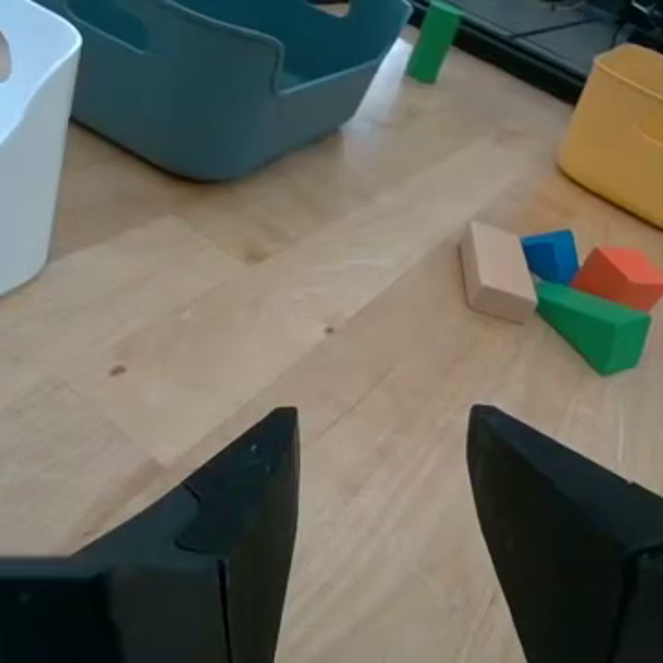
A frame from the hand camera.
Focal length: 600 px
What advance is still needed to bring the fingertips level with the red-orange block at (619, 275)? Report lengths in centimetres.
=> That'd be 18.7 centimetres.
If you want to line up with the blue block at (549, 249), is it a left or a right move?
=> For the blue block at (549, 249), it's right.
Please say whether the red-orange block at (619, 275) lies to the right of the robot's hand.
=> Yes.
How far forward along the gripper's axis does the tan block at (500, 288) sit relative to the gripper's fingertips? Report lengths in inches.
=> Looks like 6.6 inches.
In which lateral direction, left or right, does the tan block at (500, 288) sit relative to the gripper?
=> I'm going with right.
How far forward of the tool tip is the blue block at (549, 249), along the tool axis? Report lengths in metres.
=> Around 0.218 metres forward.
